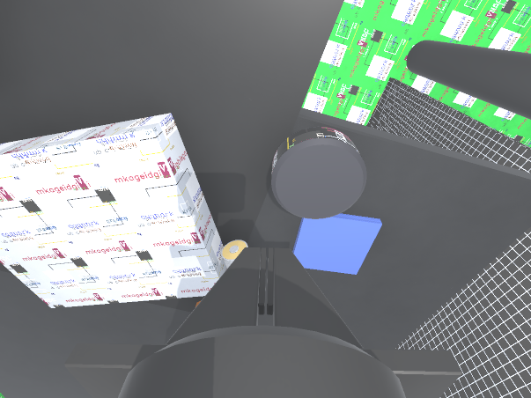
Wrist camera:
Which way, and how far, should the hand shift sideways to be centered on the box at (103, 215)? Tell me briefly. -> My estimate is 16.0 cm to the left.
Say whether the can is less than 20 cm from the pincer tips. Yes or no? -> yes
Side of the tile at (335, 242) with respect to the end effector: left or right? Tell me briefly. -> Easy: right.
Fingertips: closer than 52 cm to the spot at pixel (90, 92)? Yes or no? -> yes
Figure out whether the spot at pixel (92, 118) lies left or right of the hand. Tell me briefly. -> Should be left.
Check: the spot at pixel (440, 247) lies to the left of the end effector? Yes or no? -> no
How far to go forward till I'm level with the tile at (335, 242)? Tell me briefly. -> About 14.3 cm.
